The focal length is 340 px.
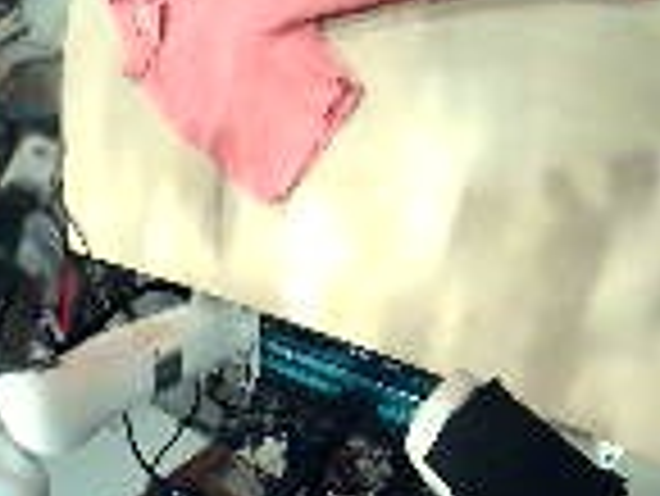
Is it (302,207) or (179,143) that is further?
(179,143)

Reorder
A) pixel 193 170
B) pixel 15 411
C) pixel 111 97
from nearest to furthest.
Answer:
pixel 15 411 < pixel 193 170 < pixel 111 97

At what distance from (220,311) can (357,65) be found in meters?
0.34

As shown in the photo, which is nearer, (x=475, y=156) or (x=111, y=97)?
(x=475, y=156)

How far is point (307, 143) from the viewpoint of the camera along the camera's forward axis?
1.124 ft

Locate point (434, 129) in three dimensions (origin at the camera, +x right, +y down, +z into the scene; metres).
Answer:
(0.086, -0.101, 0.288)

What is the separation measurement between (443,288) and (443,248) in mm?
36

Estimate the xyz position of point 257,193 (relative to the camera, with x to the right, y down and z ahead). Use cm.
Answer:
(-7.7, -6.1, 37.8)

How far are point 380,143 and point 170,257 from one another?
0.33m

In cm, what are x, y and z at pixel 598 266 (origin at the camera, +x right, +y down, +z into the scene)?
(20.8, -0.1, 23.4)

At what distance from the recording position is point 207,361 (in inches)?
16.26

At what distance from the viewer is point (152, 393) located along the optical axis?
13.36 inches

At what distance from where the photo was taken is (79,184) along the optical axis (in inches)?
22.88

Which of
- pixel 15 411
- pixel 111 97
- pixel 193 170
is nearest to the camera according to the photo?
pixel 15 411

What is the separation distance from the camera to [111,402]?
28.7 centimetres

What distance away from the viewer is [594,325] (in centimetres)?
23.7

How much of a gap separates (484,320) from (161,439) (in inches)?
74.04

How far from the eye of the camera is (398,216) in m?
0.31

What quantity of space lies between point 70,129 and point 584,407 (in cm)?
87.8

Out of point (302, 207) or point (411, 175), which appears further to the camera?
point (302, 207)

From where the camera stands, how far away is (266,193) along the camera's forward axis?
0.37m

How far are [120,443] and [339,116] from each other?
193.3 centimetres

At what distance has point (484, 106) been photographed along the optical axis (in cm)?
26.6
